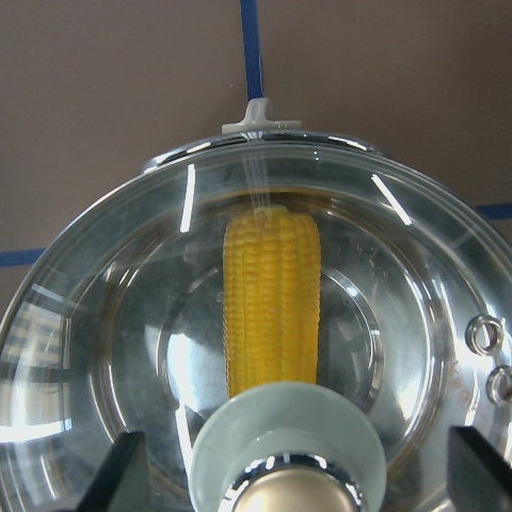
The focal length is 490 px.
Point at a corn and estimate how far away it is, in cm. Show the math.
Location: (271, 245)
Edge pixels: (224, 301), (319, 301)
Apparent span = 319 - 224 = 95 px
Real span ≈ 4.8 cm
Distance from the camera = focal length · real span / apparent span = 490 · 4.8 / 95 = 24.8 cm
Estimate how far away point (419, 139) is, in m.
0.32
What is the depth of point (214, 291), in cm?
29.3
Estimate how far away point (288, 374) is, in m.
0.24
